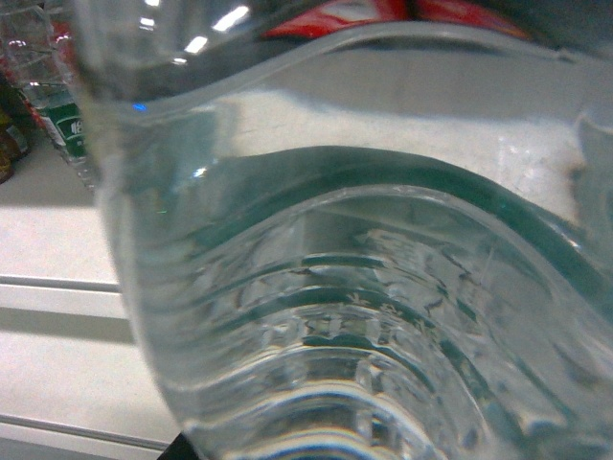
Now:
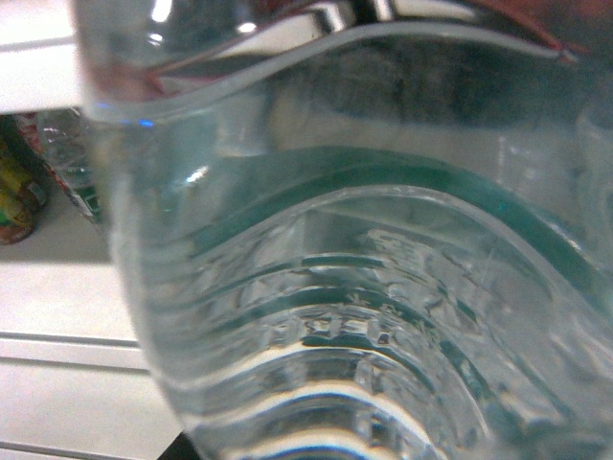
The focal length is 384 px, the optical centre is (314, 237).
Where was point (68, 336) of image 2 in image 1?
[36, 279]
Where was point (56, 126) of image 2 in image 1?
[20, 37]
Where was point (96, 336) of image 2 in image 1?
[67, 279]
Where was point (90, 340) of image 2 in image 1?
[61, 283]
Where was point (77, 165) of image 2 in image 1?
[50, 85]
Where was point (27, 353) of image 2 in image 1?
out of view
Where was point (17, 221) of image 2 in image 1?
out of view
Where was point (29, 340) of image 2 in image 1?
out of view
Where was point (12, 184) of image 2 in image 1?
out of view
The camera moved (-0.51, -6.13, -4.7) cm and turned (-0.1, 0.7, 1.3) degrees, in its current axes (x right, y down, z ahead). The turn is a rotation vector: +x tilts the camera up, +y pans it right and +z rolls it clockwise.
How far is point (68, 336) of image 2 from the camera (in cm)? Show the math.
Same point in image 1: (36, 279)
Lens distortion: small
Corrected for the turn = (36, 279) rotated by (0.1, -0.7, -1.3) degrees = (30, 285)
Shift in y = 285 - 336 = -51 px
Pixels from centre = 285 - 237 = 48 px
Depth = (focal length * move down - pixels from centre * move ahead) / shift = (384 * (-6.13) - 48 * (-4.7)) / (-51) = (-2353.92 - (-225.6)) / (-51) = -2128.32 / (-51) = 41.7 cm
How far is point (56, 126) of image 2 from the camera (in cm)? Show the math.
Same point in image 1: (20, 37)
Lens distortion: small
Corrected for the turn = (20, 37) rotated by (0.1, -0.7, -1.3) degrees = (8, 41)
Shift in y = 41 - 126 = -85 px
Pixels from centre = 41 - 237 = -196 px
Depth = (focal length * move down - pixels from centre * move ahead) / shift = (384 * (-6.13) - (-196) * (-4.7)) / (-85) = (-2353.92 - 921.2) / (-85) = -3275.12 / (-85) = 38.5 cm
